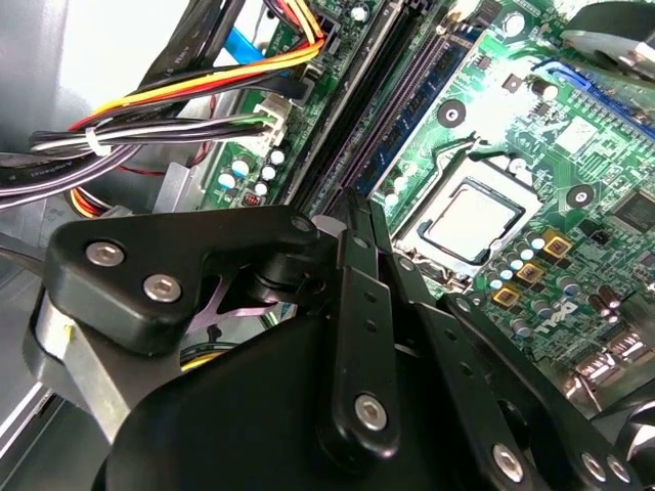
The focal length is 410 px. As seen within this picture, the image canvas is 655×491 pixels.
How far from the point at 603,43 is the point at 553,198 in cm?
9.1

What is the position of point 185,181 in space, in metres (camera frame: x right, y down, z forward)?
(-0.070, -0.030, 0.203)

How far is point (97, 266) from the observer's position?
0.235 ft

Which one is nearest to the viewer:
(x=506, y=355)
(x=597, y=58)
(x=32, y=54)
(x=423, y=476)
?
(x=423, y=476)

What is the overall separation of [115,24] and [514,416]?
8.38 inches

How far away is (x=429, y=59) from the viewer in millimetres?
160

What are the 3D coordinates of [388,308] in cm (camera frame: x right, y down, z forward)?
(1.5, 1.6, 9.7)

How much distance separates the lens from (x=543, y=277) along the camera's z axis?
0.214 m

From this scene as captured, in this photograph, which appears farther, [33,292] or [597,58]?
[33,292]

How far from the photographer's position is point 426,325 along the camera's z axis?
0.322 ft

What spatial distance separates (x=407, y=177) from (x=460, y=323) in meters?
0.090

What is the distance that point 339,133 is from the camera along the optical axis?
17.6cm

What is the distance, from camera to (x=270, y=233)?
107 millimetres

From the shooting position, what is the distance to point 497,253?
0.202 metres

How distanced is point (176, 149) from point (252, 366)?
0.529ft

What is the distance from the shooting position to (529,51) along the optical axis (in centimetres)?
15.7

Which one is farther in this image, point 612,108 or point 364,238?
point 612,108

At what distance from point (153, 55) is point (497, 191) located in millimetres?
170

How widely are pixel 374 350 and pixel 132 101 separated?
0.107 m

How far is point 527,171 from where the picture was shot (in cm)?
18.2

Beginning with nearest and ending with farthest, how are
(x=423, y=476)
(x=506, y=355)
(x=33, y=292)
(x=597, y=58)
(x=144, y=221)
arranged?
1. (x=423, y=476)
2. (x=144, y=221)
3. (x=506, y=355)
4. (x=597, y=58)
5. (x=33, y=292)

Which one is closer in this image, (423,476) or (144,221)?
(423,476)

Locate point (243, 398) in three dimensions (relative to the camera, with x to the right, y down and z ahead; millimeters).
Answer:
(-13, 25, 65)
